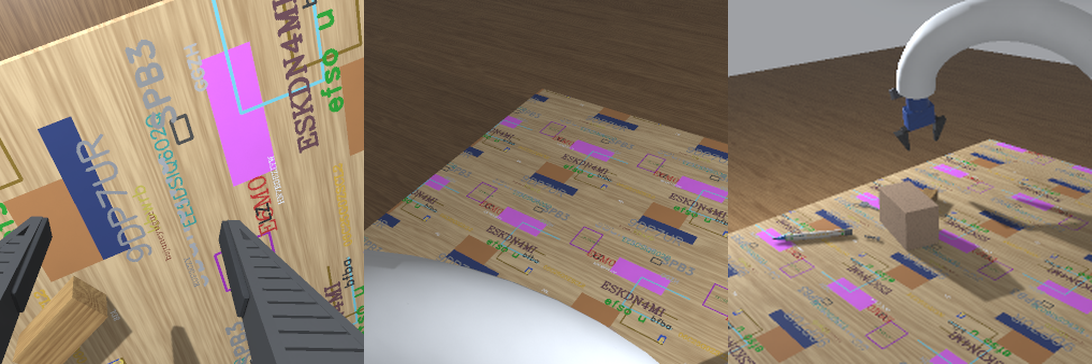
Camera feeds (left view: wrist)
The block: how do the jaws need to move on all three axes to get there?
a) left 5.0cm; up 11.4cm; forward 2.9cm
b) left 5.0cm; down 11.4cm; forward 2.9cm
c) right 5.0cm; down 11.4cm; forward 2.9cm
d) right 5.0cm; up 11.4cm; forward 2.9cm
b

